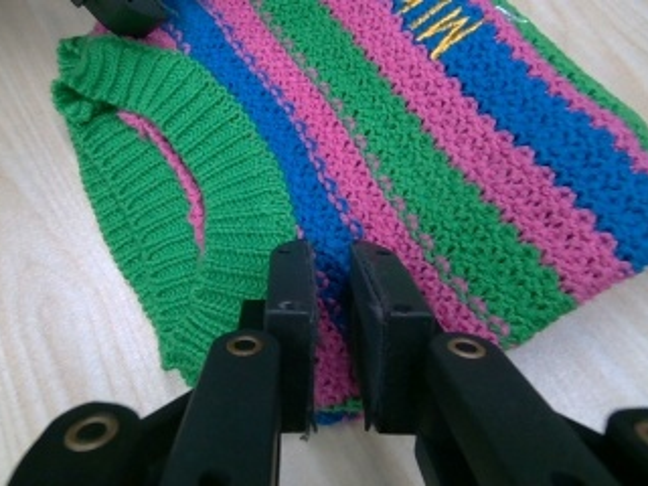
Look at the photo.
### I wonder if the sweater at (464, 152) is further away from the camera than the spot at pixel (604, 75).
no

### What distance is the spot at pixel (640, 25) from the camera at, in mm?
In this image, the depth of the spot at pixel (640, 25) is roughly 149mm.

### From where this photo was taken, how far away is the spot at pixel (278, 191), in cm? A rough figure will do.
In this image, the depth of the spot at pixel (278, 191) is roughly 11cm.

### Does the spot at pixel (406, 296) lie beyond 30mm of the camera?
yes

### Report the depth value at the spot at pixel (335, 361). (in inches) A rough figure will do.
In camera coordinates, the spot at pixel (335, 361) has a depth of 4in.

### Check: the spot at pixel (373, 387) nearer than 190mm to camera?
yes

